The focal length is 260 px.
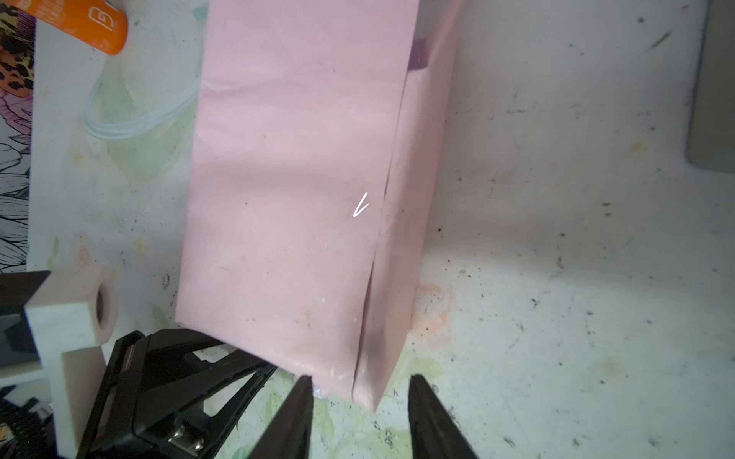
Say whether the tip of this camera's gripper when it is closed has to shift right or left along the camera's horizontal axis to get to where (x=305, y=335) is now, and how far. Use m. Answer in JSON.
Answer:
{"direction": "left", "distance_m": 0.026}

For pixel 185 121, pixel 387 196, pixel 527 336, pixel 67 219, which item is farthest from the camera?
pixel 67 219

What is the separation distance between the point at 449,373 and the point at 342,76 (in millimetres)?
180

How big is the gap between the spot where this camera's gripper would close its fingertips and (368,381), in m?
0.019

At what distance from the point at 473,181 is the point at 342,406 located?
0.188 m

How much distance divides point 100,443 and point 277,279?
12.7 centimetres

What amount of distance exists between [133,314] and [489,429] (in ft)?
1.295

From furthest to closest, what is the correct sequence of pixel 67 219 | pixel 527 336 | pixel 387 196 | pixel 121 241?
1. pixel 67 219
2. pixel 121 241
3. pixel 527 336
4. pixel 387 196

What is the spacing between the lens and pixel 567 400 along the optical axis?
0.152m

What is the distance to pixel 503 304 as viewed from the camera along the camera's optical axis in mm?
164

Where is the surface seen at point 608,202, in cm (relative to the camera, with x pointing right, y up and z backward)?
(13.9, 2.1, -14.4)

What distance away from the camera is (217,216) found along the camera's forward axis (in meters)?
0.150

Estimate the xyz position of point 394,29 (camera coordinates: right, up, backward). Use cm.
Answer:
(1.4, 8.5, -10.9)

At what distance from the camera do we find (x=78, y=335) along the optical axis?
0.126 meters

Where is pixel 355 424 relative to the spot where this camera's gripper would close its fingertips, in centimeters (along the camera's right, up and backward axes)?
(-0.3, -8.3, -10.9)

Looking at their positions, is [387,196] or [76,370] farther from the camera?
[76,370]

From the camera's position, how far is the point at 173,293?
28.6 cm

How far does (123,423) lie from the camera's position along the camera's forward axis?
0.141 m

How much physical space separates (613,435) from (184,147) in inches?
16.05

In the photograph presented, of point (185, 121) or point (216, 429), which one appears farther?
point (185, 121)

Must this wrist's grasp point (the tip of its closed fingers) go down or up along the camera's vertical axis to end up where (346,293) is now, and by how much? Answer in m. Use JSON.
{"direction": "up", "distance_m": 0.029}

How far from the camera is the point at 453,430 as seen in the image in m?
0.067

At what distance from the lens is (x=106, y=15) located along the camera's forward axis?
11.60 inches

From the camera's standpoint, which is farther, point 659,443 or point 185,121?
point 185,121

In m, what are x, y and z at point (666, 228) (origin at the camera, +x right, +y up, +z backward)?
(0.161, 0.008, -0.135)

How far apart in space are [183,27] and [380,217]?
32.8 centimetres

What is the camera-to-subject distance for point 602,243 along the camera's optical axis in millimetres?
145
